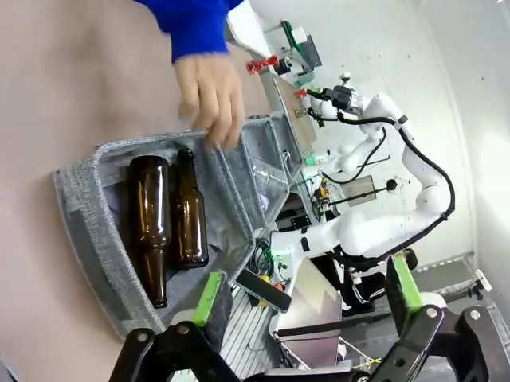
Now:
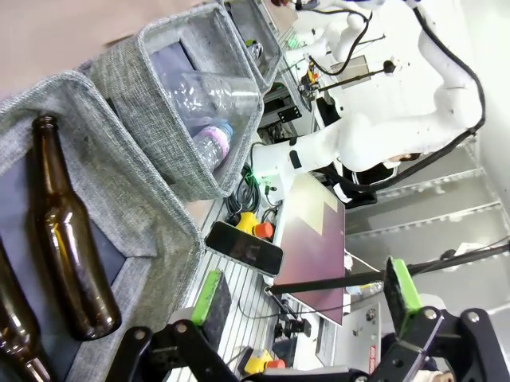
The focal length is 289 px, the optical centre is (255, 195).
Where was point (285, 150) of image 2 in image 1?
[297, 236]
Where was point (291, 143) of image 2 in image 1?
[302, 232]
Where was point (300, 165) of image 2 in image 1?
[308, 249]
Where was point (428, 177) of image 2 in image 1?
[426, 290]
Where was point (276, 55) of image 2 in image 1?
[298, 163]
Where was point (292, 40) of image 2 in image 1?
[309, 159]
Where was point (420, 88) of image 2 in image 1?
hidden
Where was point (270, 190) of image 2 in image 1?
[282, 267]
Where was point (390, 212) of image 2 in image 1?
[387, 324]
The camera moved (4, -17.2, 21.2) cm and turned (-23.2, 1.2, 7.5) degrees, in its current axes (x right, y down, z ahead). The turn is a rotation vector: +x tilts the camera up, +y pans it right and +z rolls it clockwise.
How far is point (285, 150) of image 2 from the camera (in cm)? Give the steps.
In image 1: (297, 236)
Lens distortion: small
Without the rotation = (297, 236) rotated by (23.2, -1.2, -7.5) degrees = (289, 112)
Shift in y = 112 − 150 = -38 px
Pixels from centre = 112 − 195 = -83 px
Depth = (focal length × move down − pixels from centre × move ahead) / shift = (289 × (-17.2) − (-83) × 21.2) / (-38) = (-4970.8 − (-1759.6)) / (-38) = -3211.2 / (-38) = 84.5 cm
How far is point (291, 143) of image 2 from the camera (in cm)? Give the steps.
In image 1: (302, 232)
Lens distortion: small
Without the rotation = (302, 232) rotated by (23.2, -1.2, -7.5) degrees = (294, 107)
Shift in y = 107 − 143 = -36 px
Pixels from centre = 107 − 195 = -88 px
Depth = (focal length × move down − pixels from centre × move ahead) / shift = (289 × (-17.2) − (-88) × 21.2) / (-36) = (-4970.8 − (-1865.6)) / (-36) = -3105.2 / (-36) = 86.3 cm
